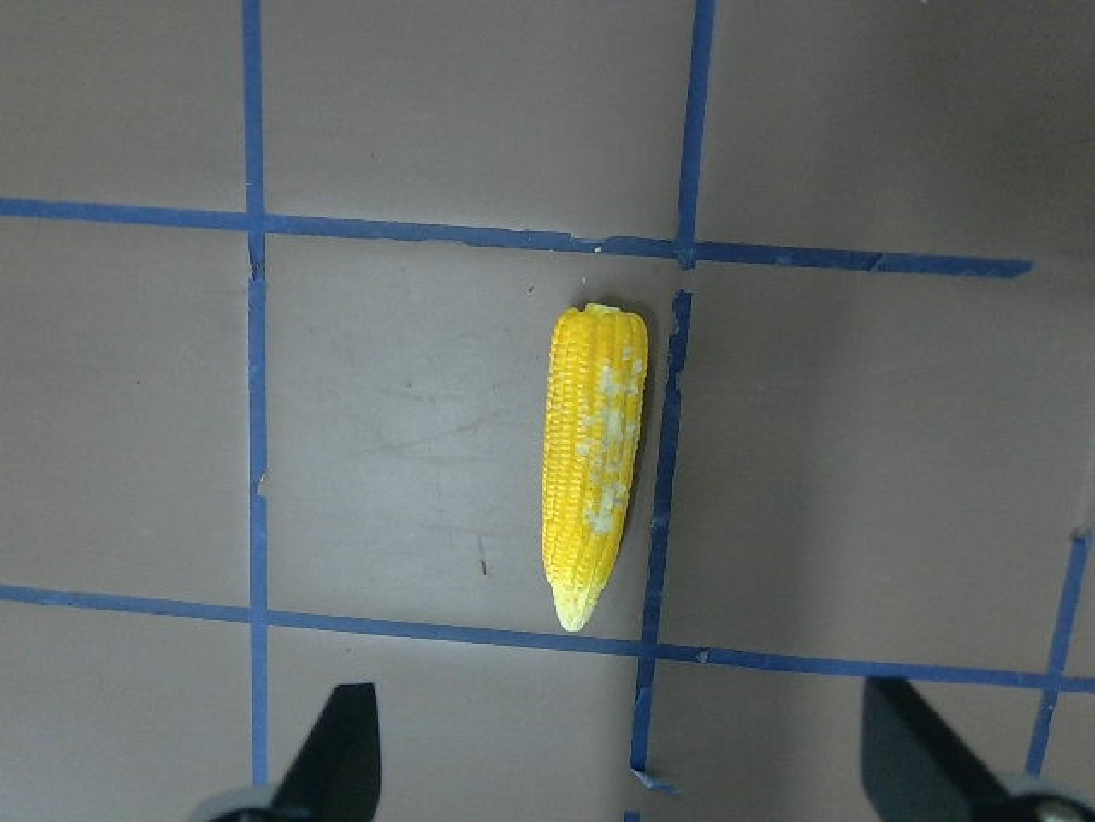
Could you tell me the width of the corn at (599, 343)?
Around 1.9 inches, I'd say.
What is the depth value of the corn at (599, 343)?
Its depth is about 16.0 inches.
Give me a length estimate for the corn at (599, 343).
About 7.3 inches, I think.
